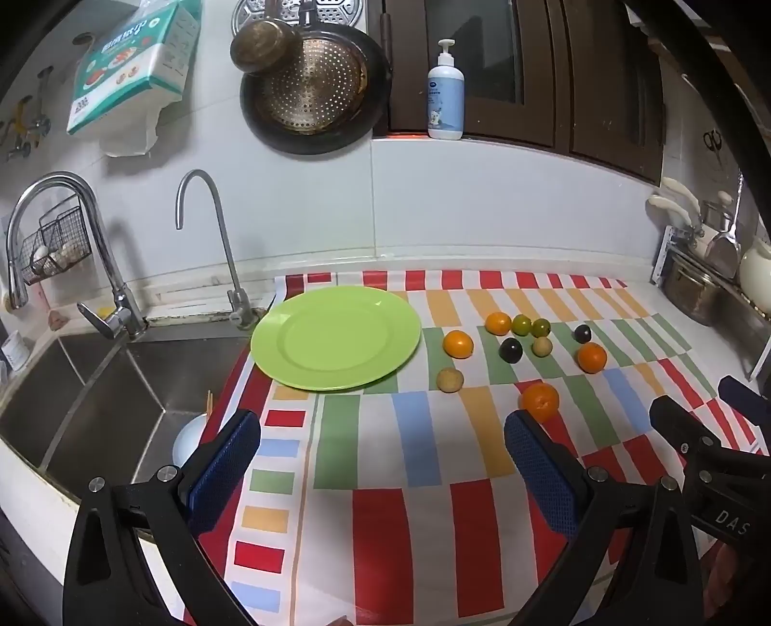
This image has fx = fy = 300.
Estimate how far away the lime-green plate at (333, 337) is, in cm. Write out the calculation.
True span ≈ 21.7 cm
Opposite edges: (252, 355), (419, 321)
Span in pixels = √((419 - 252)² + (355 - 321)²) = 170 px
Depth = focal length × true span / span in pixels = 300 × 21.7 / 170 = 38.3 cm
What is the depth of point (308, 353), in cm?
36.1
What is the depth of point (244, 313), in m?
0.440
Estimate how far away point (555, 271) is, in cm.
51.9
